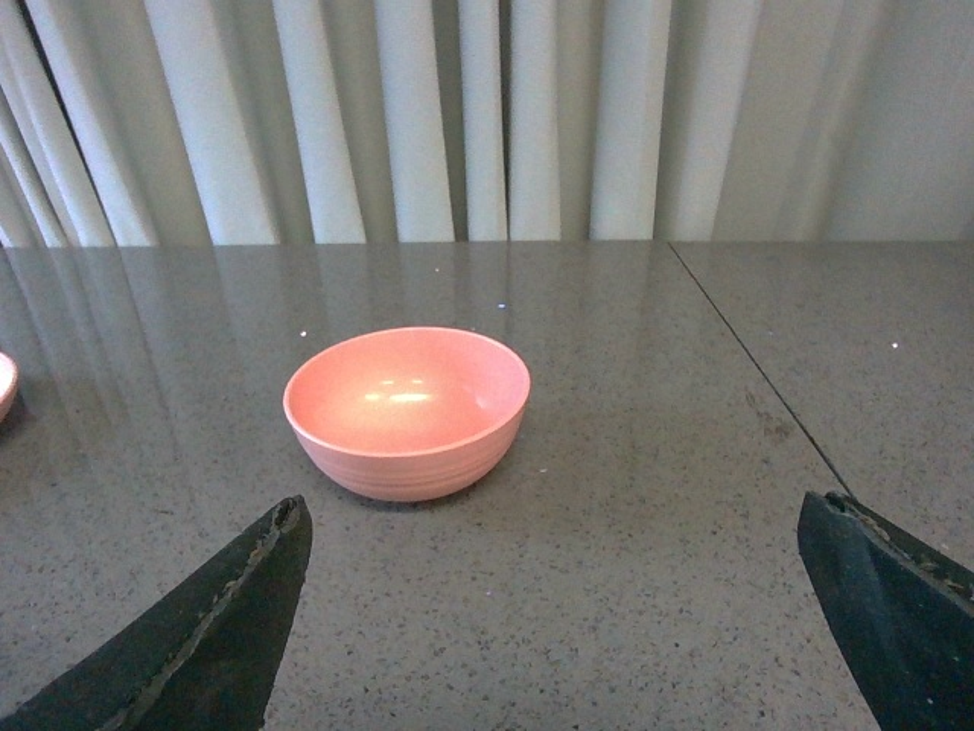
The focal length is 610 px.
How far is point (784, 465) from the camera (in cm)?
35.5
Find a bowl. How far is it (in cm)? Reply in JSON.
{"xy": [407, 410], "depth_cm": 38.9}
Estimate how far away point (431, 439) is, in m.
0.37
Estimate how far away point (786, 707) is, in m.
0.23
